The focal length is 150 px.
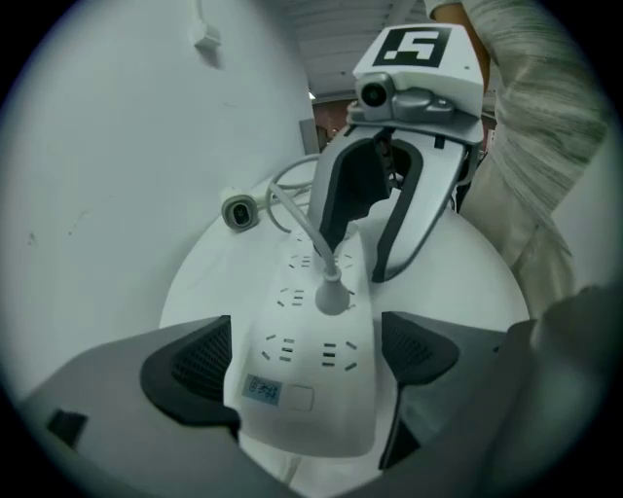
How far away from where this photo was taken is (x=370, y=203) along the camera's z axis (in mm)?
140

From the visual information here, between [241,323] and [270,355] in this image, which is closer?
[270,355]

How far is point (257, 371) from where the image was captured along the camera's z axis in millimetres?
77

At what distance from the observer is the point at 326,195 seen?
113mm

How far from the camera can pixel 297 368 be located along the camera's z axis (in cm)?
7.8

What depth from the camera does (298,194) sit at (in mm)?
365

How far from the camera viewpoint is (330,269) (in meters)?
0.087

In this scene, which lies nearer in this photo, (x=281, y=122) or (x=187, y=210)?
(x=187, y=210)

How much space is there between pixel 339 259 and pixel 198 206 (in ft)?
1.184

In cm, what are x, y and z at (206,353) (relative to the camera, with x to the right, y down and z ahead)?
(-3.8, 3.8, 3.9)

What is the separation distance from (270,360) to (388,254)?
0.105 meters

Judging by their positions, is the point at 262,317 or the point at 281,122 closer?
the point at 262,317

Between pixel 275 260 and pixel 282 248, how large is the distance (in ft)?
0.079

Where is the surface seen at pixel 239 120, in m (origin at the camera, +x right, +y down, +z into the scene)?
(-0.260, -0.464, 0.402)

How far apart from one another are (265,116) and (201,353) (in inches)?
34.27

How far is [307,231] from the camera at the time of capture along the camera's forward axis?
0.315 feet

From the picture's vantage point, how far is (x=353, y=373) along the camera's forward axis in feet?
0.234

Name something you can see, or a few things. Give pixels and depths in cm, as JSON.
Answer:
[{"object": "plug", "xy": [332, 295], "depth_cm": 9.6}]
